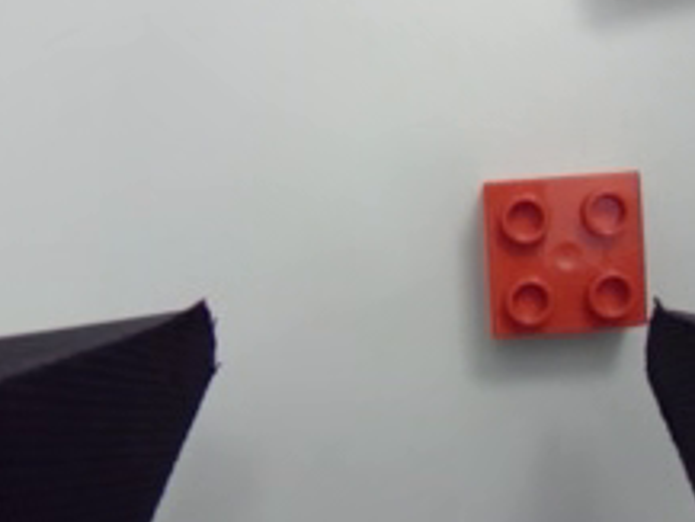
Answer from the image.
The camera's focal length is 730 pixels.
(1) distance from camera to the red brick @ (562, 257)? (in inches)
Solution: 5.5 in
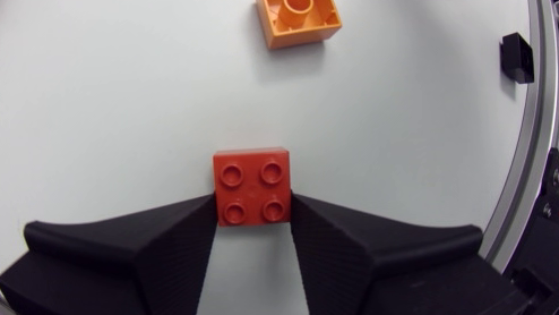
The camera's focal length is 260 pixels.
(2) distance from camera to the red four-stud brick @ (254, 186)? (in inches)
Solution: 4.2 in
